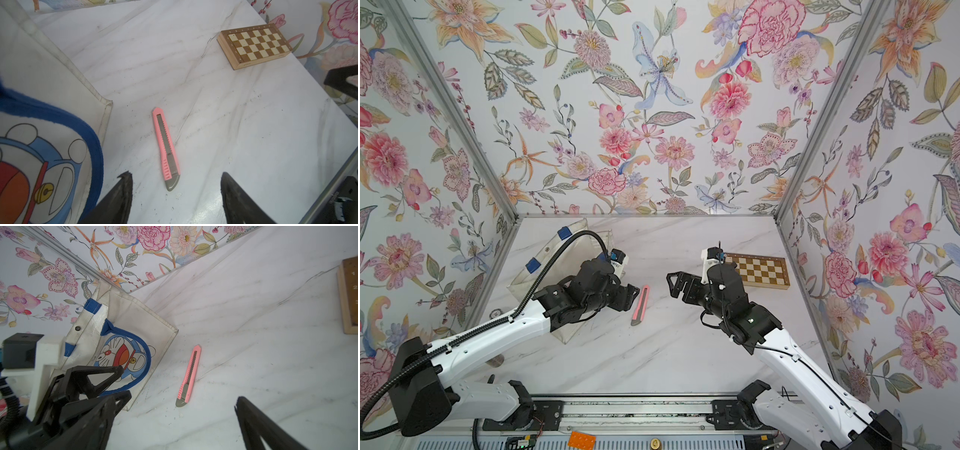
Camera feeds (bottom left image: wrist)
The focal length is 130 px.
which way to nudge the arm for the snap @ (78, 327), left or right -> left
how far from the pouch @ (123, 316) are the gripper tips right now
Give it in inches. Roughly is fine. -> 11
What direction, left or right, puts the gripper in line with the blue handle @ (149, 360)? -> left
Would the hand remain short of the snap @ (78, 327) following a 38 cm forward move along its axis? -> no
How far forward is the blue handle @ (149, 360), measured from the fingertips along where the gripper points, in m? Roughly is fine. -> 0.23
